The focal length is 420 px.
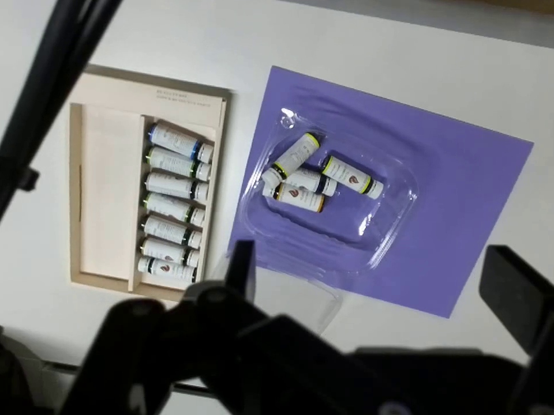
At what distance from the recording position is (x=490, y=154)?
20.23 inches

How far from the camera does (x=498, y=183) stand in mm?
526

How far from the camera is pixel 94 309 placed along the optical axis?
0.63 metres

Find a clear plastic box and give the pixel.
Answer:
(401, 222)

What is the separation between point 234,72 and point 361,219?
0.24 m

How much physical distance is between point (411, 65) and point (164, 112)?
0.953 feet

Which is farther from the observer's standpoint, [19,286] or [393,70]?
[19,286]

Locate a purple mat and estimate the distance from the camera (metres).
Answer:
(457, 173), 0.524 metres

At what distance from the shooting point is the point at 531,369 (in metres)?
0.08

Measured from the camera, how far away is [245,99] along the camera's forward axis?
511 mm

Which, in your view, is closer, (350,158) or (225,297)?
(225,297)

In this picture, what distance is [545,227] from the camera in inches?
21.41

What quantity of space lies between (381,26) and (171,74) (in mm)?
249

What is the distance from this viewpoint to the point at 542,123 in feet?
1.64

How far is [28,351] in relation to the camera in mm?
659

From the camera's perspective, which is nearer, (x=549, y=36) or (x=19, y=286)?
(x=549, y=36)

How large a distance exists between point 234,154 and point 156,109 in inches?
4.16

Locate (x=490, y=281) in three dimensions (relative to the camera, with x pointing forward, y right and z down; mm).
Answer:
(152, 78, 27)

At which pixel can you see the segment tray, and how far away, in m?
[180, 106], 0.492 m

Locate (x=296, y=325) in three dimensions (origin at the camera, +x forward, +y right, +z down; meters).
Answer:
(0.096, 0.004, 0.027)
